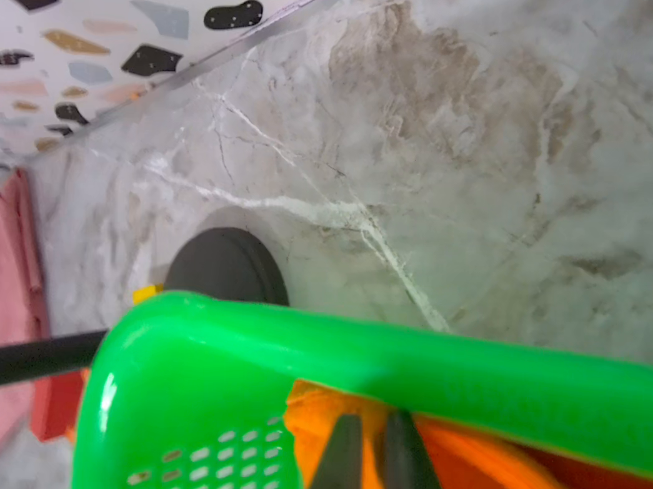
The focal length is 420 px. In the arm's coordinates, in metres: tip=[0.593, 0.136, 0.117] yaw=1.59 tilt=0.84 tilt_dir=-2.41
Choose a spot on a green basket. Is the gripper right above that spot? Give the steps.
Green basket: at (186, 479)
Going straight down, the gripper lands at: (510, 358)
Offset right in the picture ≈ -0.112 m
Offset up in the picture ≈ -0.048 m
Picture right, in the arm's axes = (cos(yaw), sin(yaw)) = (cos(1.59), sin(1.59)) = (-0.019, 1.000)
Picture up, in the arm's axes = (-sin(yaw), cos(yaw)) = (-1.000, -0.019)
Move = offset right * picture right + offset up * picture up = -0.112 * (-0.019, 1.000) + (-0.048) * (-1.000, -0.019) = (0.050, -0.111) m
Goal = tip + move = (0.593, 0.136) + (0.050, -0.111) = (0.643, 0.025) m
Distance to move = sqrt(0.050^2 + (-0.111)^2) = 0.122 m
Lined up (within 0.02 m)? 0.122 >= 0.02, so no
